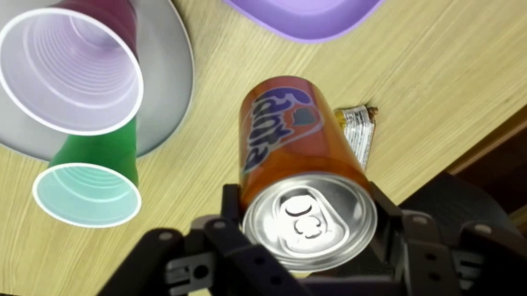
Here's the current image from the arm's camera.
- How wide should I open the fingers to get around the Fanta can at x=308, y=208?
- Approximately 5.3 centimeters.
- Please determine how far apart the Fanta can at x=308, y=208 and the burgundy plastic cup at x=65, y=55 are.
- Somewhere around 25.9 centimeters.
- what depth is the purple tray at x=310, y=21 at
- Roughly 33.1 centimeters from the viewpoint.
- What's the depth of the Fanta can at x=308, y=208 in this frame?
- The camera is 14.2 centimeters from the Fanta can at x=308, y=208.
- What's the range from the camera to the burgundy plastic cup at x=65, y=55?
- Close to 29.6 centimeters.
